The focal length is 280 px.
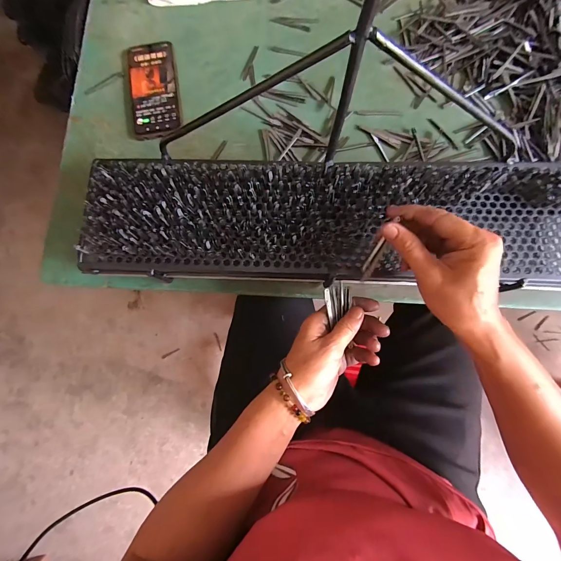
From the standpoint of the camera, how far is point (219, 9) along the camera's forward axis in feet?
1.60

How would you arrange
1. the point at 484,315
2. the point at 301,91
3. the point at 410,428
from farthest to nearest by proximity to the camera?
the point at 301,91, the point at 410,428, the point at 484,315

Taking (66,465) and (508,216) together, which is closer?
(508,216)

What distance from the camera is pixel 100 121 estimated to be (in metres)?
0.45

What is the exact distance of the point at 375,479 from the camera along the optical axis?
0.29 m

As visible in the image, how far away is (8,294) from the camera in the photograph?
1.00m

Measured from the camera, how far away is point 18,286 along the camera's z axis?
3.326ft

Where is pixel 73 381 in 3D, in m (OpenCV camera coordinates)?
(-0.735, 0.359, 1.012)

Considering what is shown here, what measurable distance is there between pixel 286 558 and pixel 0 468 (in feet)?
4.38

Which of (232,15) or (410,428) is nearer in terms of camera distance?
(410,428)

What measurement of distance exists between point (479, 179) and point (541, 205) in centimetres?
8.0

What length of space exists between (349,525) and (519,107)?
0.57m

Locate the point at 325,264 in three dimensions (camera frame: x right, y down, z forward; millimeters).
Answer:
(52, -18, 330)

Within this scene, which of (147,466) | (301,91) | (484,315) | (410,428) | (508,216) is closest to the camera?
(484,315)

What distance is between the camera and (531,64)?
0.42m

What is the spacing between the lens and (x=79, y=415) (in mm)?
1005

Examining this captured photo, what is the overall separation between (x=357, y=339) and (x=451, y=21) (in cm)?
51.4

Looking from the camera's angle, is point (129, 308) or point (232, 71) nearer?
point (232, 71)

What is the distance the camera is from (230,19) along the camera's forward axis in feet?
1.59

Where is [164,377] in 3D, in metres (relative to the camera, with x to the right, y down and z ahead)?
(-0.405, 0.338, 0.997)

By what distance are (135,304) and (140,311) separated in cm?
3.3

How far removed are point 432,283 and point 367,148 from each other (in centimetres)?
27.0

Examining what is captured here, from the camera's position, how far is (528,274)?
321 mm
